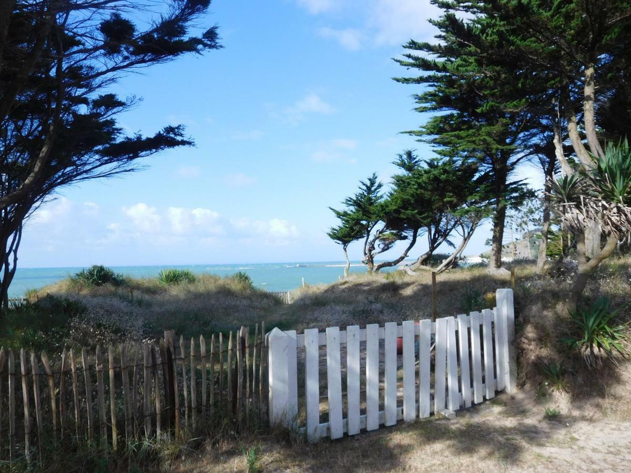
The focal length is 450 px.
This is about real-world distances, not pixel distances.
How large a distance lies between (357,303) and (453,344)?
34.1 feet

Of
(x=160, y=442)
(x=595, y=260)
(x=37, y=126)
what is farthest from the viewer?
(x=37, y=126)

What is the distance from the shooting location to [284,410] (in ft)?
13.9

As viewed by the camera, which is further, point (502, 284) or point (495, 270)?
point (495, 270)

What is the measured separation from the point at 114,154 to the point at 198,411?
7853mm

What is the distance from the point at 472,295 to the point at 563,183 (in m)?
2.82

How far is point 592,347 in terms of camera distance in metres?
5.52

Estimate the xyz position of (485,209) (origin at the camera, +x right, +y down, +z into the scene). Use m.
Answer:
(7.58, -1.18, 20.02)

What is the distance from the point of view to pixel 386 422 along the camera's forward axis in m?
4.77

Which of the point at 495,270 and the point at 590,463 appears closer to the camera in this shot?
the point at 590,463

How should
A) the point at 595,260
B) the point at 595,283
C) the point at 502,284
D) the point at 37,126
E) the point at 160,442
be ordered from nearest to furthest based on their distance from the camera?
the point at 160,442 < the point at 595,260 < the point at 595,283 < the point at 37,126 < the point at 502,284

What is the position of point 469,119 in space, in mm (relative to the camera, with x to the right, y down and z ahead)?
(7297, -5556, 21250)

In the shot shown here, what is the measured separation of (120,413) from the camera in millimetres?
3936

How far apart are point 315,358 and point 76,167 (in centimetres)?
823

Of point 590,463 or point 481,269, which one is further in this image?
point 481,269

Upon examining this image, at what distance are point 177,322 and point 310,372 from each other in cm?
777

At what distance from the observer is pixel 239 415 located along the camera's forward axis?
4.16 m

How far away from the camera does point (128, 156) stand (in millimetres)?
10383

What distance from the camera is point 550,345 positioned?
5812 mm

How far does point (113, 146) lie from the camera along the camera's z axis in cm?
1023

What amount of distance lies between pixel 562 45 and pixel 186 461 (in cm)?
1483

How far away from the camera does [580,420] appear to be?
4961 mm

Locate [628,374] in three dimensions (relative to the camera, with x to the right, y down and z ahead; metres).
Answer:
(3.74, 1.66, 5.37)
